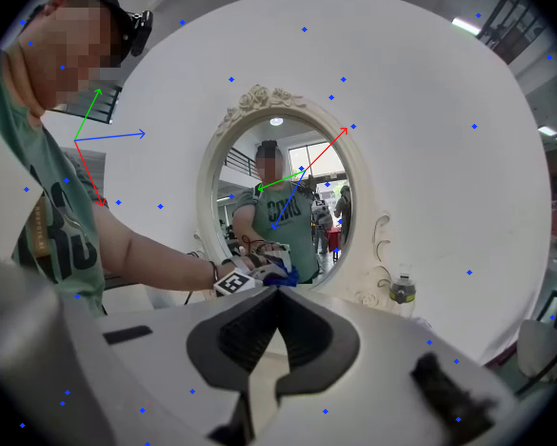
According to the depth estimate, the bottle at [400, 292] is 0.23 metres from the camera.
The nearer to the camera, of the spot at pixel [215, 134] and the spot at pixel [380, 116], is the spot at pixel [380, 116].
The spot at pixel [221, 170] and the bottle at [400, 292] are 0.59 metres apart.
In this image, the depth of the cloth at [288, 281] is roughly 0.38 metres.
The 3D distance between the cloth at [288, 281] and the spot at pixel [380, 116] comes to 0.50 metres.
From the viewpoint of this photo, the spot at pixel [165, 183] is 0.48 metres away.
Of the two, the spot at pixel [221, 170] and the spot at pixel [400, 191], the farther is the spot at pixel [221, 170].
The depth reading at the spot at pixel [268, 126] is 0.40 metres.
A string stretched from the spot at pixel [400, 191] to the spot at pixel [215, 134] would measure 0.55 metres.
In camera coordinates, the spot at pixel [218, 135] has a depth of 0.40 metres.
